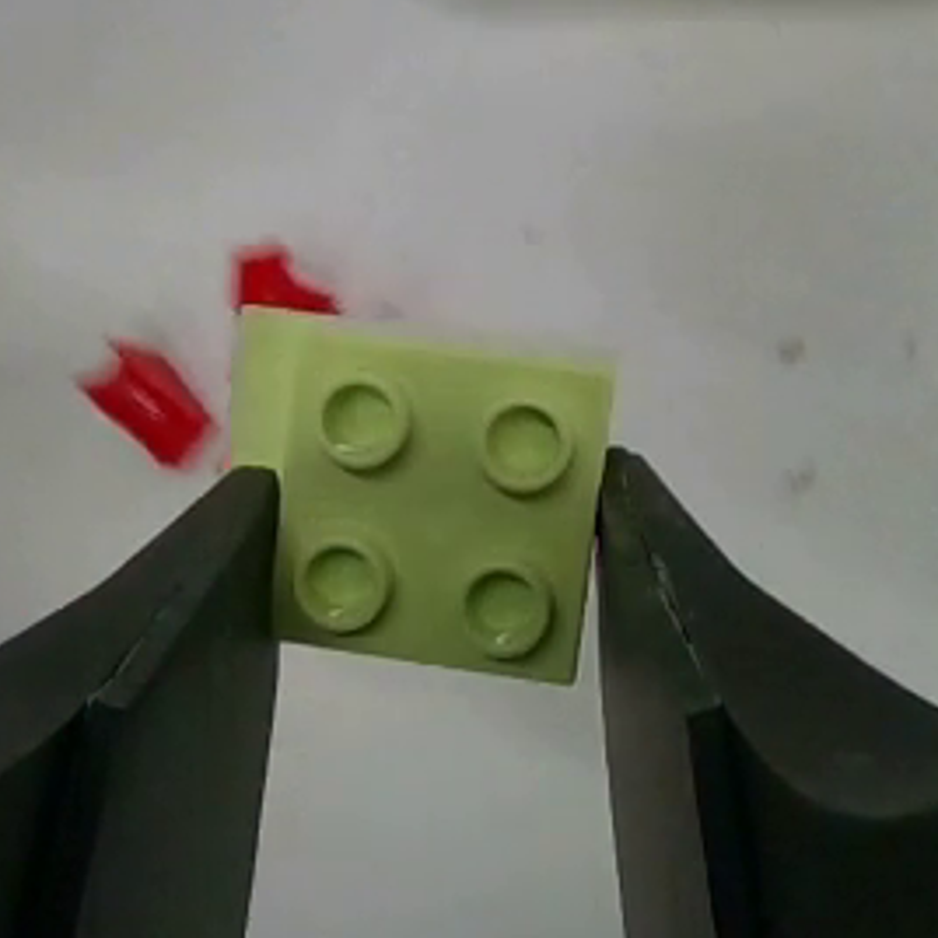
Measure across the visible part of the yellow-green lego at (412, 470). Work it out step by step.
Actual size ~ 3.1 cm
Endpoints: (386, 655), (431, 343)
Size in the image = sqrt((431 - 386)**2 + (655 - 343)**2) = 315 px
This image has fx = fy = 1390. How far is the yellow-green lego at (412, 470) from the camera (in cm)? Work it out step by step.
Distance = focal length * actual size / size in the image = 1390 * 3.1 / 315 = 13.7 cm
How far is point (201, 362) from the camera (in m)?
0.368
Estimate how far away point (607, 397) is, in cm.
13.3
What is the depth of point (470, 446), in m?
0.134
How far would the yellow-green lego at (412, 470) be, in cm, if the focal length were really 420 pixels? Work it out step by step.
Distance = focal length * actual size / size in the image = 420 * 3.1 / 315 = 4.1 cm
